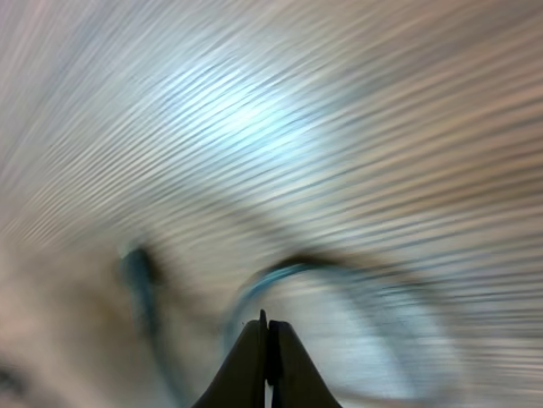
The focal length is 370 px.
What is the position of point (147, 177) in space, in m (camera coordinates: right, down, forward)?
(-0.049, -0.011, 0.145)

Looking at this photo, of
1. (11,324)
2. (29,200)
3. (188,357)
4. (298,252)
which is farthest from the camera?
(11,324)

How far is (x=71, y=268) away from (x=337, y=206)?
0.185 metres

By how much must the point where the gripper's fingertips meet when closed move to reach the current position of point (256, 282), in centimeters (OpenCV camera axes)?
(-0.5, -0.5, 4.2)

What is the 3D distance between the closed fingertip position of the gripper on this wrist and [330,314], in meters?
0.036

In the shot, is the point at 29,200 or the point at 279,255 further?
the point at 29,200

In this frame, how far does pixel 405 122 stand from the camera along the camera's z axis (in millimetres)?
85

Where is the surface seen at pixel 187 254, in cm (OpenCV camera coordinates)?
(-3.5, 2.1, 15.3)

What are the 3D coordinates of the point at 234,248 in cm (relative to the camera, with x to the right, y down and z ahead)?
(-1.4, 1.6, 13.5)

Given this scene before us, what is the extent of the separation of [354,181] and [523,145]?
3.8 centimetres

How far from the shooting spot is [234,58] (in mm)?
102

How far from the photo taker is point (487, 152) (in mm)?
79

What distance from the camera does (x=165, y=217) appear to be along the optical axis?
5.88 inches

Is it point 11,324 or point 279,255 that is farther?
point 11,324

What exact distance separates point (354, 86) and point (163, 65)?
0.063 m

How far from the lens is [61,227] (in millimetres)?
204

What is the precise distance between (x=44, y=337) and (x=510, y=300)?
0.352 metres

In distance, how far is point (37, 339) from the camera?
328 millimetres

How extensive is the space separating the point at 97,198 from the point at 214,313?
76 millimetres

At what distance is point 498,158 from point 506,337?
49 mm

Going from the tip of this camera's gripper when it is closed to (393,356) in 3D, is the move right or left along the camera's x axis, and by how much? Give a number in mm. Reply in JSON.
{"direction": "right", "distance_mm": 40}

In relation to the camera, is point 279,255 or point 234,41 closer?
point 234,41

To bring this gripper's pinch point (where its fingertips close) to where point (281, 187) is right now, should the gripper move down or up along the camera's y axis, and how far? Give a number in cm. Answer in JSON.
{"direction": "up", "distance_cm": 4.0}

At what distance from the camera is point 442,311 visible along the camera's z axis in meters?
0.101

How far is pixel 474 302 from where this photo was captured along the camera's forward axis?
9.5cm

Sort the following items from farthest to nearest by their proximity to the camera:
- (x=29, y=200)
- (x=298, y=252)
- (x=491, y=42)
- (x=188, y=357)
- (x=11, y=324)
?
(x=11, y=324), (x=29, y=200), (x=188, y=357), (x=298, y=252), (x=491, y=42)

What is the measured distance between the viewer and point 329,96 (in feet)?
0.303
